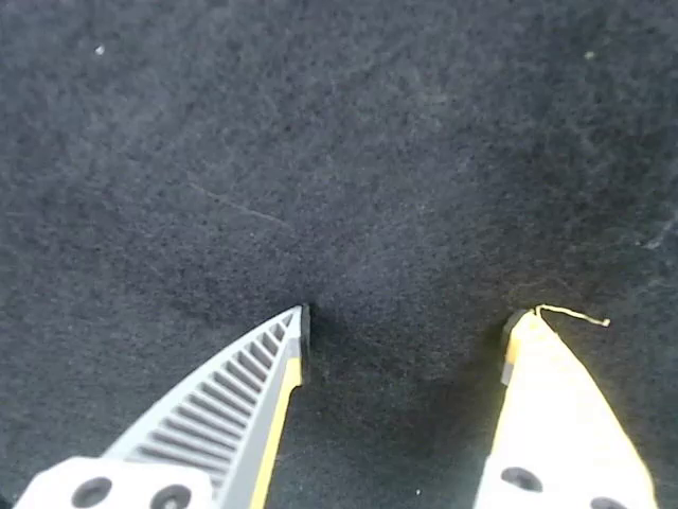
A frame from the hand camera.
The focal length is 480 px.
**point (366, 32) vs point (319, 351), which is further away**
point (319, 351)

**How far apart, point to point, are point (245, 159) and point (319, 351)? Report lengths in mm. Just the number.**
61

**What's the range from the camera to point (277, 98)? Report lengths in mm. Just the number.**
125

